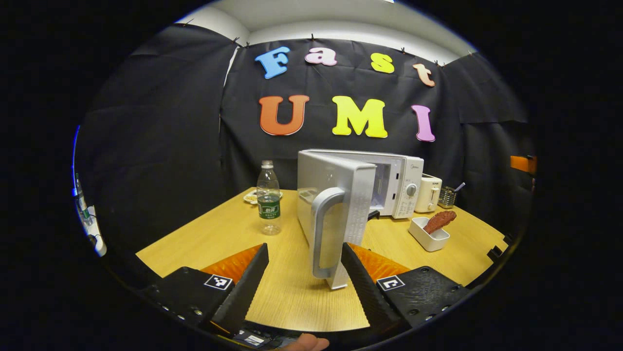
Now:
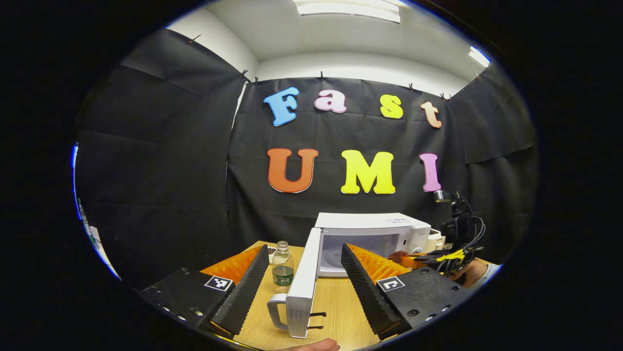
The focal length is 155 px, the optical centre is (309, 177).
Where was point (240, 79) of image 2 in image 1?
[232, 45]
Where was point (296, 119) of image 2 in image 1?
[287, 71]
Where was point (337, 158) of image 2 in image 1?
[328, 102]
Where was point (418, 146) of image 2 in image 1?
[410, 98]
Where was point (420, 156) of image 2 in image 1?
[412, 106]
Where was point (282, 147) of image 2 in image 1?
[273, 95]
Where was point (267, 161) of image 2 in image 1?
[259, 108]
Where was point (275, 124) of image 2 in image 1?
[267, 76]
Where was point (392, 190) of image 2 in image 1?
[384, 134]
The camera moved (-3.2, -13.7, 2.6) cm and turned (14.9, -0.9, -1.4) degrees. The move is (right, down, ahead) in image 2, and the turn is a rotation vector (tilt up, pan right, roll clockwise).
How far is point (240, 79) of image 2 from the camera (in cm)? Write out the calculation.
In image 1: (232, 45)
Lens distortion: too large to triangulate
Depth by eye ~ 85.8 cm
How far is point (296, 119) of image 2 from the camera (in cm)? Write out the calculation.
In image 1: (287, 71)
Lens distortion: too large to triangulate
Depth by eye ~ 95.4 cm
